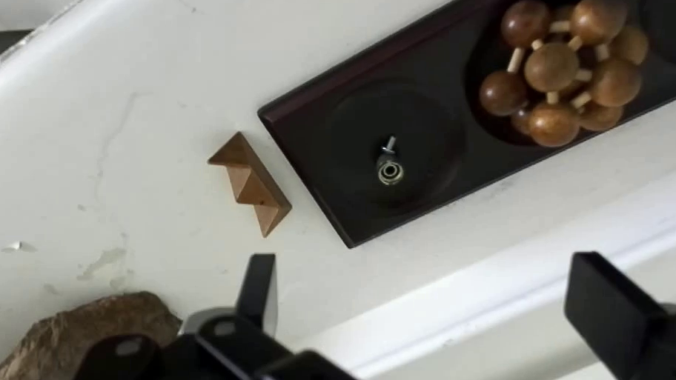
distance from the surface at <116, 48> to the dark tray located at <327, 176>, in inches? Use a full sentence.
Measured in 3D, the distance from the surface at <116, 48> to the dark tray located at <327, 176> is 5.4 in.
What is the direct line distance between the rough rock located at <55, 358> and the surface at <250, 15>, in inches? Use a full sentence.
In the real scene, the rough rock located at <55, 358> and the surface at <250, 15> are separated by 10.1 in, point to point.
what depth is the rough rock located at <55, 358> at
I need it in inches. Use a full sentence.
The distance between the lens and the rough rock located at <55, 358> is 13.9 in.
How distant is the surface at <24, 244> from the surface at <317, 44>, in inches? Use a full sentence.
Measured in 3D, the distance from the surface at <317, 44> to the surface at <24, 244> is 9.4 in.
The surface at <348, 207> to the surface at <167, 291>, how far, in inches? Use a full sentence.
The surface at <167, 291> lies at a distance from the surface at <348, 207> of about 5.9 in.
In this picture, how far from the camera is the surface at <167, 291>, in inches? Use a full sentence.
Seen from the camera, the surface at <167, 291> lies at a depth of 15.3 in.
